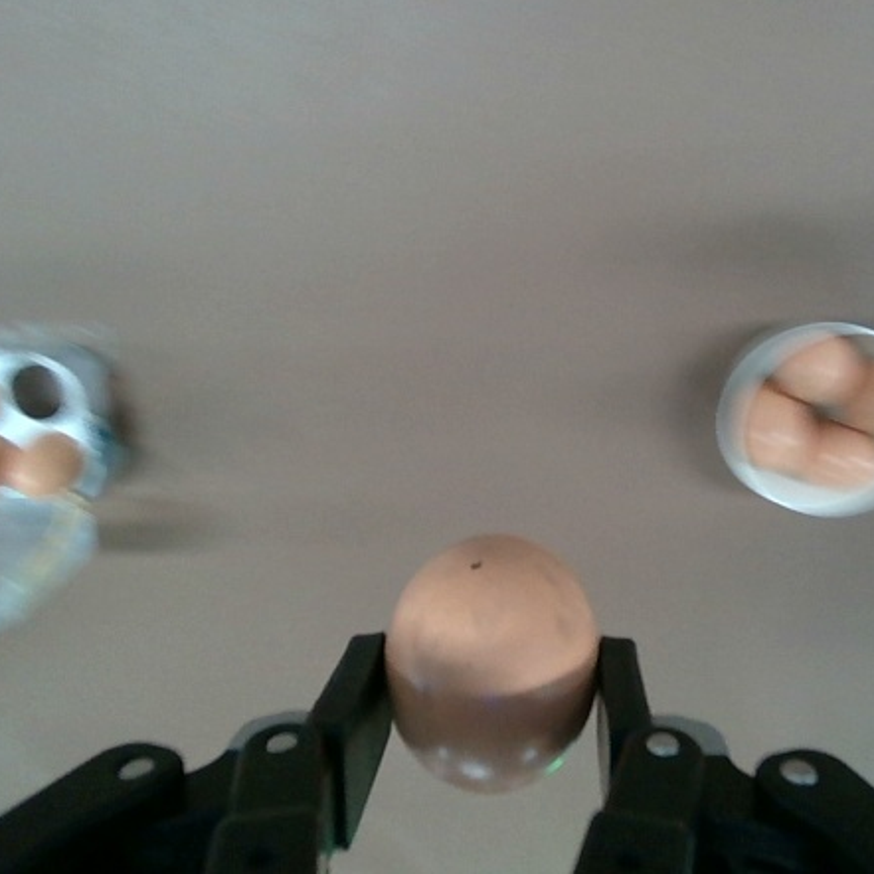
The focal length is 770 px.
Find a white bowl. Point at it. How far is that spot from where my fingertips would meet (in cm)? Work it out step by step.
Where the fingertips would meet: pixel (496, 681), depth ≈ 16.4 cm
White bowl: pixel (764, 463), depth ≈ 46.6 cm
Ahead = object depth − fingertip depth = 46.6 − 16.4 = 30.2 cm
Right of the fingertips ≈ 14.3 cm
Down from the fingertips ≈ -2.2 cm
Straight-line distance = √(ahead² + right² + down²) = √(30.2² + 14.3² + (-2.2)²) = 33.5 cm
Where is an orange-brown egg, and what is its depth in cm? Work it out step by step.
Pixel: (493, 653)
Edges: (493, 534), (493, 791)
Size in pixels = 791 − 534 = 257 px
True size ≈ 4.8 cm
Depth = focal length × true size ÷ size in pixels = 770 × 4.8 ÷ 257 = 14.4 cm
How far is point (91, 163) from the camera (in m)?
0.446
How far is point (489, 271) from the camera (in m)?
0.466
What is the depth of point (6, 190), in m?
0.454
